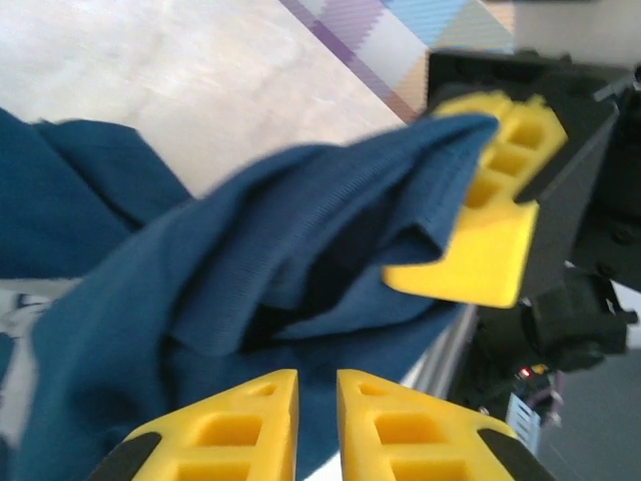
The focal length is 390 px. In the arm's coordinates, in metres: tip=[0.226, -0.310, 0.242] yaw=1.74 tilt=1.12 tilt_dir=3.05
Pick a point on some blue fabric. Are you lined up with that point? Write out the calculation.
Blue fabric: at (252, 281)
Spot straight below the gripper: (159, 466)
Offset right in the picture ≈ -0.019 m, ignoring height (the point only appears right of the landing spot because of the viewpoint)
Offset up in the picture ≈ 0.024 m
Picture right, in the arm's axes = (cos(yaw), sin(yaw)) = (cos(1.74), sin(1.74)) = (-0.168, 0.986)
Picture up, in the arm's axes = (-sin(yaw), cos(yaw)) = (-0.986, -0.168)
Move = offset right * picture right + offset up * picture up = -0.019 * (-0.168, 0.986) + 0.024 * (-0.986, -0.168) = (-0.020, -0.023) m
Goal = tip + move = (0.226, -0.310) + (-0.020, -0.023) = (0.206, -0.333) m
Length of the move = sqrt((-0.020)^2 + (-0.023)^2) = 0.030 m
Lined up (within 0.02 m)? 0.030 >= 0.02, so no
